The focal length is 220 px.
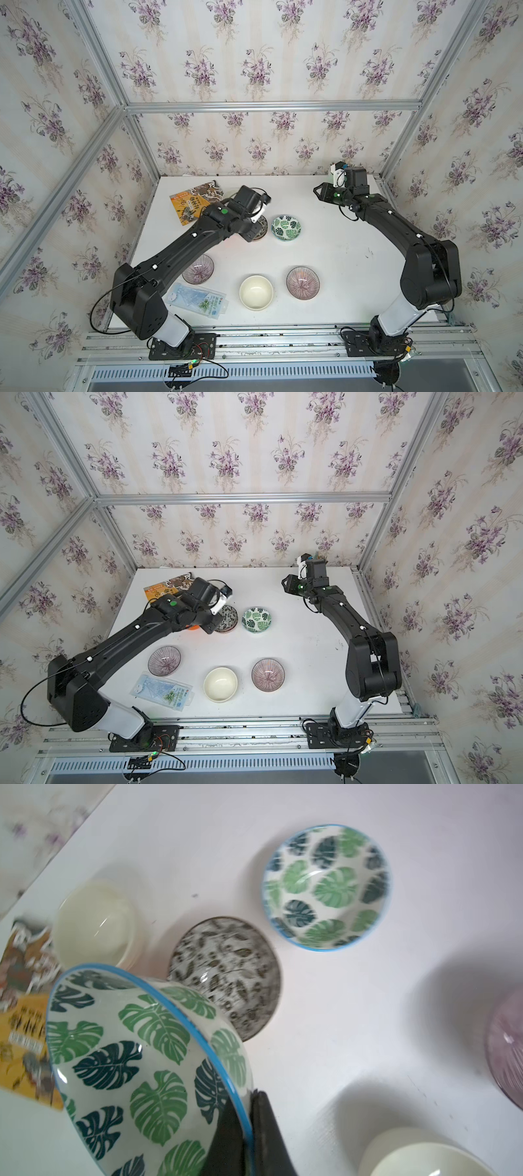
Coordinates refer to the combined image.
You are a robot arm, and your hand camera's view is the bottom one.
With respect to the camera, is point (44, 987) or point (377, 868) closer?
point (377, 868)

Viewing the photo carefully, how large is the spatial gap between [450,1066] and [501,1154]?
0.088 m

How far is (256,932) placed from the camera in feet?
0.663

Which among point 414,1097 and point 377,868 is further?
point 414,1097

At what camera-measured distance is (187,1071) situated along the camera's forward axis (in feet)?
0.433

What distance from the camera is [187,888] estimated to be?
0.302m

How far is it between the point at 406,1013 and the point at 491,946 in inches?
4.20

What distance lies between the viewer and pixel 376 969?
0.858ft

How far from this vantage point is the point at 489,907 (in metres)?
0.250

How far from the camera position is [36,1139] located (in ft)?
1.033

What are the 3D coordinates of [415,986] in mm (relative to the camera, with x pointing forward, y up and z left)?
(256, -7, -171)

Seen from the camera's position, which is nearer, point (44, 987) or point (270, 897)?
point (270, 897)

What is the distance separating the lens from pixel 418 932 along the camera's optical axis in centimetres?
25.7

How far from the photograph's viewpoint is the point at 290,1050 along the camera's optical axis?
0.887ft

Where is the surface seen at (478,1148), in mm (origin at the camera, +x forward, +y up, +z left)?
(240, -161, -221)

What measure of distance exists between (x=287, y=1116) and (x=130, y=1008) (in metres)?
0.224

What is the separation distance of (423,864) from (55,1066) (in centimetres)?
36.6
